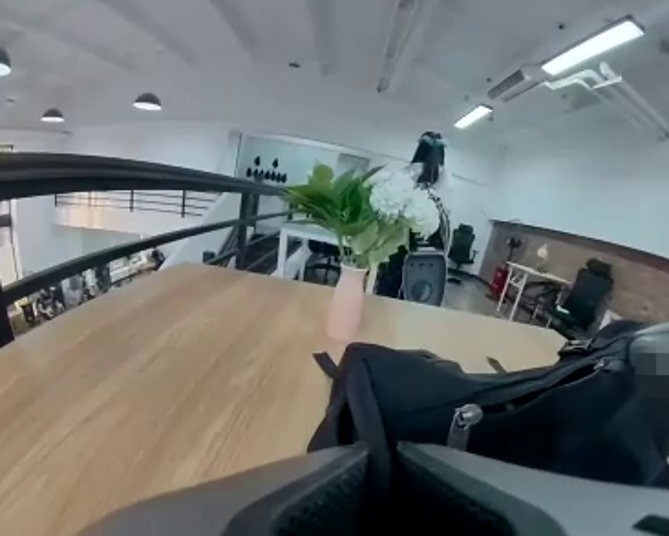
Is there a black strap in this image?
yes
